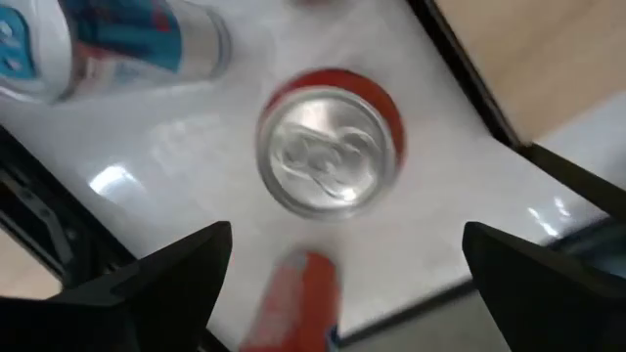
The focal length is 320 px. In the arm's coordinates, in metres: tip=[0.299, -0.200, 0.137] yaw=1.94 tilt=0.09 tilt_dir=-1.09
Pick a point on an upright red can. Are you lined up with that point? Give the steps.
Upright red can: pixel (331, 155)
Spot straight below the gripper: (345, 208)
Gap right in the picture ≈ -0.007 m
Gap up in the picture ≈ 0.022 m
Picture right, in the arm's axes = (cos(yaw), sin(yaw)) = (cos(1.94), sin(1.94)) = (-0.361, 0.933)
Picture up, in the arm's axes = (-sin(yaw), cos(yaw)) = (-0.933, -0.361)
Move = gap right × picture right + gap up × picture up = -0.007 × (-0.361, 0.933) + 0.022 × (-0.933, -0.361) = (-0.018, -0.014) m
New position = tip + move = (0.299, -0.200) + (-0.018, -0.014) = (0.281, -0.214) m
Distance to move = √((-0.018)² + (-0.014)²) = 0.023 m
Lined up (within 0.02 m)? 0.023 ≥ 0.02, so no
